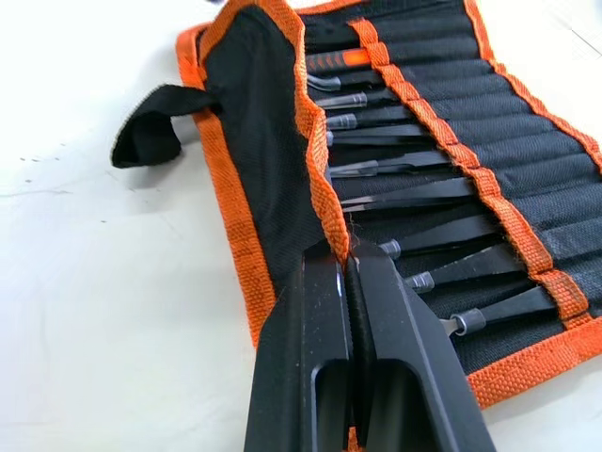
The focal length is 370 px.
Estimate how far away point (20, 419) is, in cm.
10.1
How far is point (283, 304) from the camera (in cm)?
6.9
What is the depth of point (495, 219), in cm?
13.5
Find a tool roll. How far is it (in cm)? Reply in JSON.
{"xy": [356, 121], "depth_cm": 16.1}
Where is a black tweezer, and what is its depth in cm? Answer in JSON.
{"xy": [452, 190], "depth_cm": 14.1}
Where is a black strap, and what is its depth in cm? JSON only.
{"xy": [147, 141], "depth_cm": 14.9}
